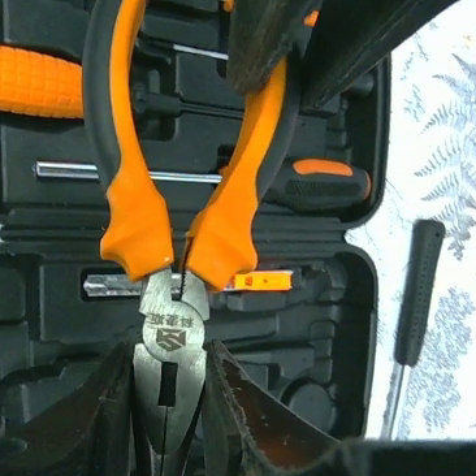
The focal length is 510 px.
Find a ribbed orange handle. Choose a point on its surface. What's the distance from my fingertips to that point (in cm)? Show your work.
Where the fingertips would meet: pixel (168, 350), depth ≈ 14.9 cm
Ribbed orange handle: pixel (3, 78), depth ≈ 20.8 cm
Ahead = object depth − fingertip depth = 20.8 − 14.9 = 5.9 cm
Right of the fingertips ≈ -6.8 cm
Down from the fingertips ≈ -10.4 cm
Total distance = √(ahead² + right² + down²) = √(5.9² + (-6.8)² + (-10.4)²) = 13.8 cm
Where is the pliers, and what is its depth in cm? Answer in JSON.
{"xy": [220, 251], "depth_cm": 12.4}
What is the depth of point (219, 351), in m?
0.127
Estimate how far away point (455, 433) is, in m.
0.422
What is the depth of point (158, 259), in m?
0.123
